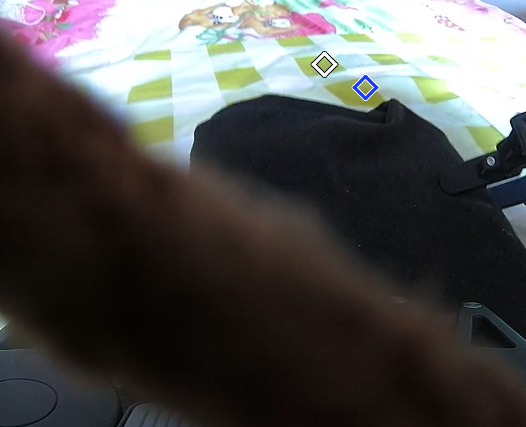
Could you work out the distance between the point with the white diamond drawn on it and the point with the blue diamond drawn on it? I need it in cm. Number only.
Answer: 9.3
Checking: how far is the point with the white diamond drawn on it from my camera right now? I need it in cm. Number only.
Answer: 41.9
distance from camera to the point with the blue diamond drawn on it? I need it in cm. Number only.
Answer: 35.3
